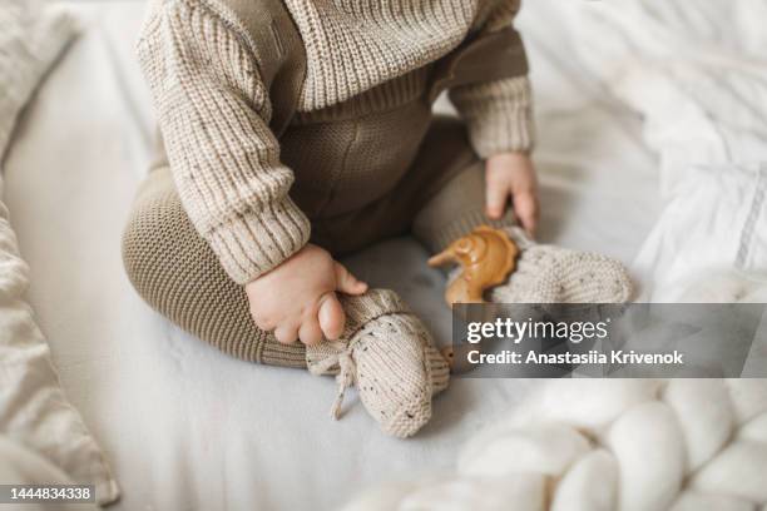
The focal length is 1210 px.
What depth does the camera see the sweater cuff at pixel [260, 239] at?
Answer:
About 0.795m.
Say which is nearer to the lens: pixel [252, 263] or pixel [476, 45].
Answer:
Pixel [252, 263].
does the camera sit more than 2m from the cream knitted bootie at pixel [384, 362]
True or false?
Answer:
False.
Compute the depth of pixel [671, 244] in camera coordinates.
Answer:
About 0.930m.
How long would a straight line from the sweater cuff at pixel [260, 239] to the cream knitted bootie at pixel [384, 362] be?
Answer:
About 0.119m.
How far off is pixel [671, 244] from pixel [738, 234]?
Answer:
About 0.054m.
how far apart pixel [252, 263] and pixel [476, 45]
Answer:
About 0.283m.
